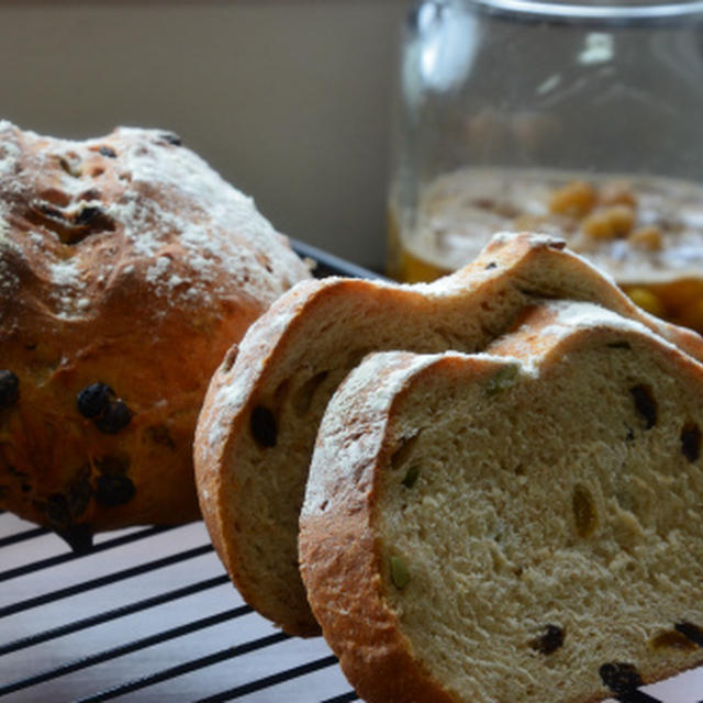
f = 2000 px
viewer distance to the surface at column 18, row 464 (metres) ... 0.50
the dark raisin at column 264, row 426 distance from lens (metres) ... 0.47
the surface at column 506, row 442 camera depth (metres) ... 0.46
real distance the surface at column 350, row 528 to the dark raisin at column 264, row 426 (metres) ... 0.05
